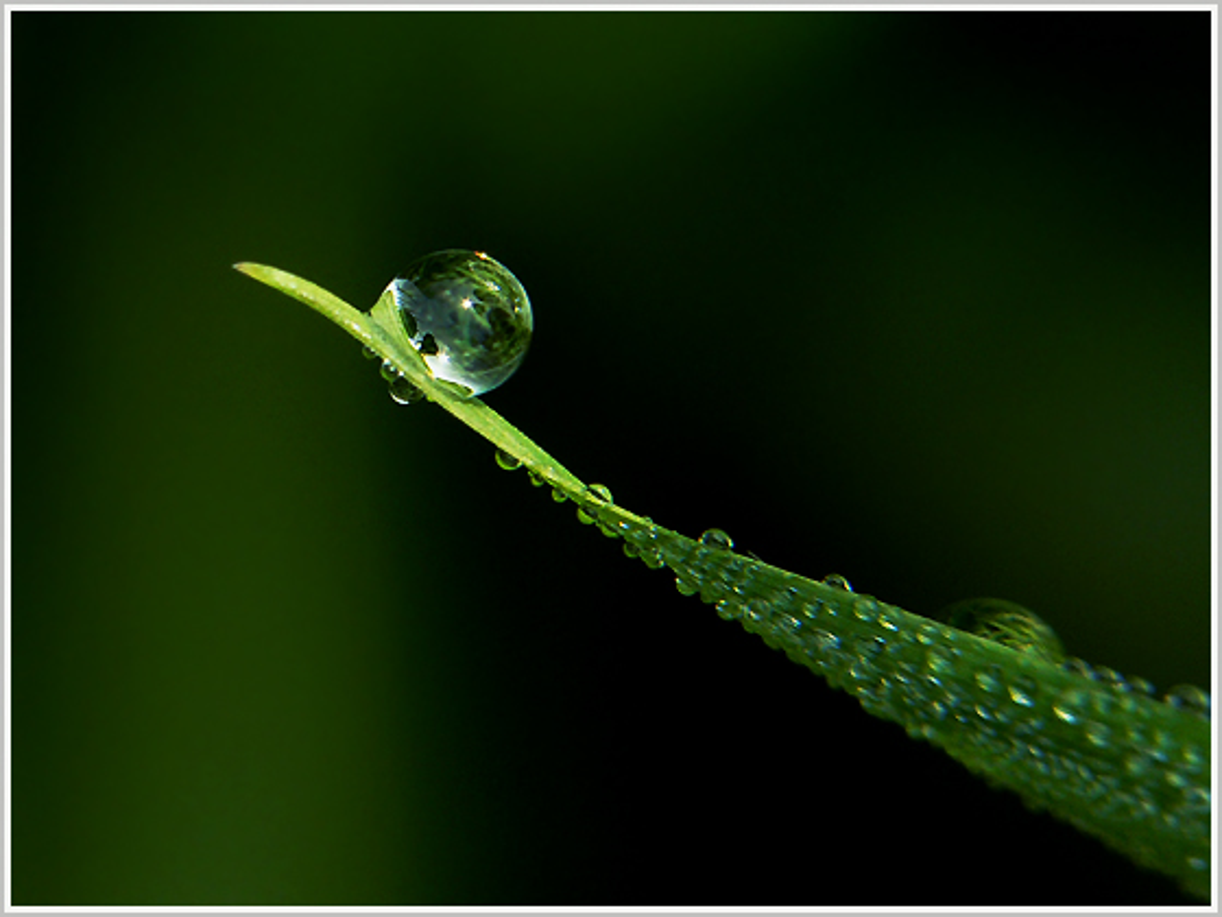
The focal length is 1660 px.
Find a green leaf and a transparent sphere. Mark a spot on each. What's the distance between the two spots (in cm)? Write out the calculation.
Green leaf: pixel (906, 658), depth ≈ 2.3 cm
Transparent sphere: pixel (465, 317), depth ≈ 3.2 cm
Offset in the image plane ≈ 0.9 cm
Depth offset = 3.2 − 2.3 = 0.9 cm
Distance = √(offset in the image plane² + depth offset²) = √(0.9² + 0.9²) = 1.3 cm
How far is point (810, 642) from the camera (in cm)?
2.3
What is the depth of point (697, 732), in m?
0.05
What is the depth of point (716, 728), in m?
0.05
